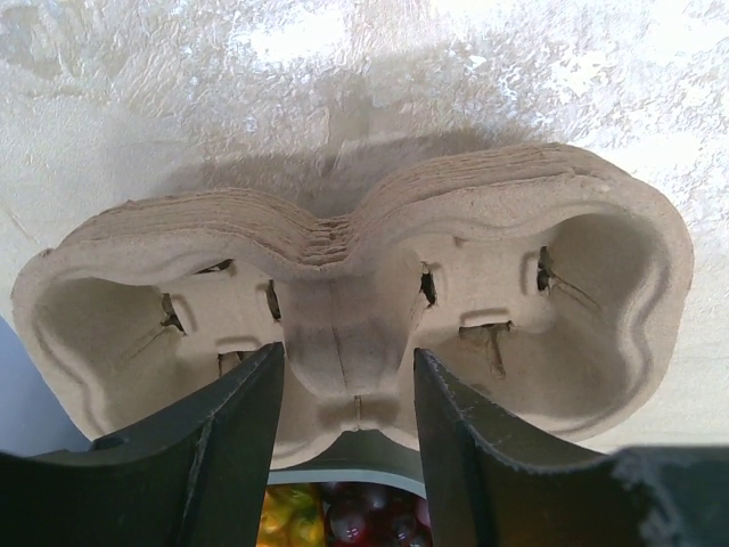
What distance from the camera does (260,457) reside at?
0.363 feet

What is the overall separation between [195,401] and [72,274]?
7.0 cm

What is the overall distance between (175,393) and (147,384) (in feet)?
0.050

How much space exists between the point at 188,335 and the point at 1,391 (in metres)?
0.150

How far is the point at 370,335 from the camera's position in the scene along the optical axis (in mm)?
142

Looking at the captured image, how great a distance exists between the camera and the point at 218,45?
0.172m

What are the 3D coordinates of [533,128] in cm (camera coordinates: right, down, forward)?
(6.8, -6.2, 18.5)

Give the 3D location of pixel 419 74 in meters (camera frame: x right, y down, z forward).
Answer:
(0.019, -0.080, 0.176)

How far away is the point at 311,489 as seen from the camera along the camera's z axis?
0.238 meters

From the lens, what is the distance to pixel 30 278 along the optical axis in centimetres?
13.1

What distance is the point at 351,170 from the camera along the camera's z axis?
0.195 m

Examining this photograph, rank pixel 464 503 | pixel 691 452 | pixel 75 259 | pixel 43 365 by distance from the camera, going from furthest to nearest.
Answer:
1. pixel 43 365
2. pixel 75 259
3. pixel 464 503
4. pixel 691 452

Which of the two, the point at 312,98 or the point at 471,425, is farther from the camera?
the point at 312,98

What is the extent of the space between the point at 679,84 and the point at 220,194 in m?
0.182

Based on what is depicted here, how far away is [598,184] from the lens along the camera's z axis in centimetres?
11.5

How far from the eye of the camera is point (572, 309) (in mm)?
165

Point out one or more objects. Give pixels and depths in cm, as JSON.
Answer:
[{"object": "moulded cardboard carrier", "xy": [343, 262], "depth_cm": 12.9}]

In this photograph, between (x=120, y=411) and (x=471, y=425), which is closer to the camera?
(x=471, y=425)
